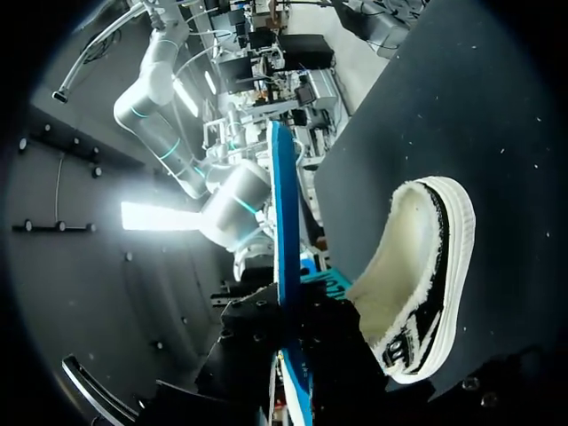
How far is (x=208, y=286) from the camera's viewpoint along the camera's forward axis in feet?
13.515

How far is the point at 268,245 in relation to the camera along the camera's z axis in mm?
320

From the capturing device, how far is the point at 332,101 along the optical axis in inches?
63.72

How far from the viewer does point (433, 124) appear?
118 mm

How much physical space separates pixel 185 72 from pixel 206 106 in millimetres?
1323

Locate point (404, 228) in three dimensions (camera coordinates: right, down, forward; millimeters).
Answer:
(104, 10, 147)

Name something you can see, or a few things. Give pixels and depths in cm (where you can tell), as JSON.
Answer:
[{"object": "shoe", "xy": [414, 294]}, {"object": "insole", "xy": [282, 222], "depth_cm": 8.1}]

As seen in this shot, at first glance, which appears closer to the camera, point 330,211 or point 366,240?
point 366,240

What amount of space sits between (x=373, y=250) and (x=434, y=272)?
8.86 inches

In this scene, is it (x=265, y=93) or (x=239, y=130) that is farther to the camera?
(x=265, y=93)

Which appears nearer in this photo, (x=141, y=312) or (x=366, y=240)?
(x=366, y=240)

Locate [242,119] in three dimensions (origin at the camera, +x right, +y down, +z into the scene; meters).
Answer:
(-0.505, -1.079, 1.812)

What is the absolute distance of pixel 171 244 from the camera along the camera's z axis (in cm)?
316.6

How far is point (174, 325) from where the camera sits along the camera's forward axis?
2590 mm

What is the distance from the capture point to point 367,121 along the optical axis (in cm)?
23.1

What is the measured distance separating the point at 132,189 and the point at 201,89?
401.8 cm

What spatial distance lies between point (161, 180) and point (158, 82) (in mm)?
3208

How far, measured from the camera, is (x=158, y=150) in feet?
1.491
